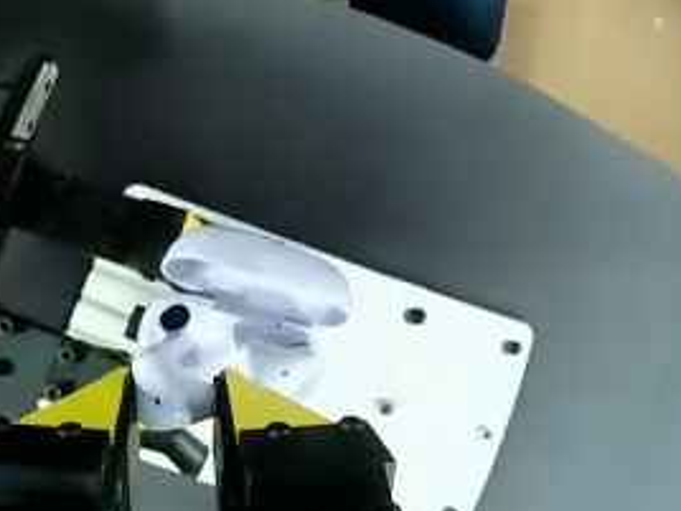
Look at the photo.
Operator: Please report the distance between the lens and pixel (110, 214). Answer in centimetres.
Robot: 14.7
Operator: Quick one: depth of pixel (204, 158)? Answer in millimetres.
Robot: 335
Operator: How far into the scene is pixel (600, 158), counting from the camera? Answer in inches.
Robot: 16.7
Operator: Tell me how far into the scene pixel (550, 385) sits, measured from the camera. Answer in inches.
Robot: 15.1
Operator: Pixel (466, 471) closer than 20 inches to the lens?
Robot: yes
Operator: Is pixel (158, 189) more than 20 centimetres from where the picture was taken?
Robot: yes
